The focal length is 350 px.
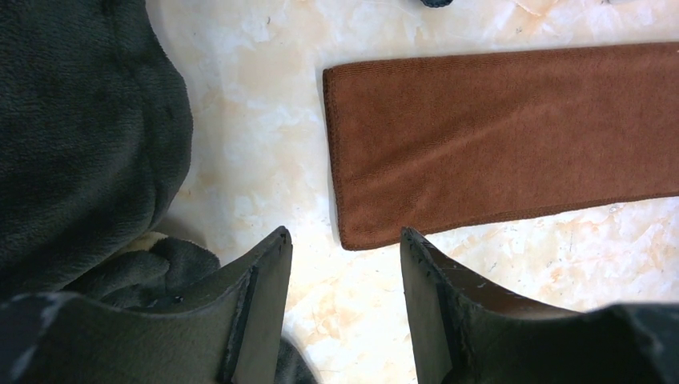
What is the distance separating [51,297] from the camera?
3.4 cm

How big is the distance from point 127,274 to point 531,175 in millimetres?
313

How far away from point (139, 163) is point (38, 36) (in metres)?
0.068

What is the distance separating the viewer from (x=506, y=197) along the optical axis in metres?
0.307

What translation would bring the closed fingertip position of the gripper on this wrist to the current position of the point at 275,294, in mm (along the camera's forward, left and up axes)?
(-36, 23, -14)

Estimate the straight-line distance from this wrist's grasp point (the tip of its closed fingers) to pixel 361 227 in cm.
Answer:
13.7

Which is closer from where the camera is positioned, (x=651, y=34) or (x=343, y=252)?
(x=343, y=252)

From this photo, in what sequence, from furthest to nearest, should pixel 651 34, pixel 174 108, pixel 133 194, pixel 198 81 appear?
pixel 651 34, pixel 198 81, pixel 174 108, pixel 133 194

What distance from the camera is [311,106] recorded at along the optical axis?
0.875 feet

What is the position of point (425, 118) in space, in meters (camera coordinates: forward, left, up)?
(0.283, -0.066, 0.060)

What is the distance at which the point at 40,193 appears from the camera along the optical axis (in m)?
0.131

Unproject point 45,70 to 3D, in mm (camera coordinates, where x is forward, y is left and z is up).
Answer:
(135, 118, 48)

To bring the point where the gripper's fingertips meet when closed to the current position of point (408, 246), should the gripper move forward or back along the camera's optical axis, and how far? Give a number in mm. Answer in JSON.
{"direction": "back", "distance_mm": 18}

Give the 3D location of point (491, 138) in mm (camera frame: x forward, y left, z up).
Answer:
(296, -125, 46)

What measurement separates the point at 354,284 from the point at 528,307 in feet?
0.767

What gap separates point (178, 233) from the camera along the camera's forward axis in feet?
0.854

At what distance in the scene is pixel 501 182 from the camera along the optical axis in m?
0.303

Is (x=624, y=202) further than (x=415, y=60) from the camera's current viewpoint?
Yes

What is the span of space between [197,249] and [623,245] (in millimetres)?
399

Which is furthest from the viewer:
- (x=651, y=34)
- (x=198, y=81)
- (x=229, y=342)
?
(x=651, y=34)

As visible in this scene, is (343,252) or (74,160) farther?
(343,252)

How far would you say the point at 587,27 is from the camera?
0.997ft

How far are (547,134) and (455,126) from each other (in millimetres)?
90

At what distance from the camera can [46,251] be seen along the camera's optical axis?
13.2 centimetres

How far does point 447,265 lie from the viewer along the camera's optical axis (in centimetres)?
10.3

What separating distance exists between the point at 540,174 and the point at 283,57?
243 mm

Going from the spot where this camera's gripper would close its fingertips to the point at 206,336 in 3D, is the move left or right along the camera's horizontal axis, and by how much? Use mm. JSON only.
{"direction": "left", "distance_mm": 23}
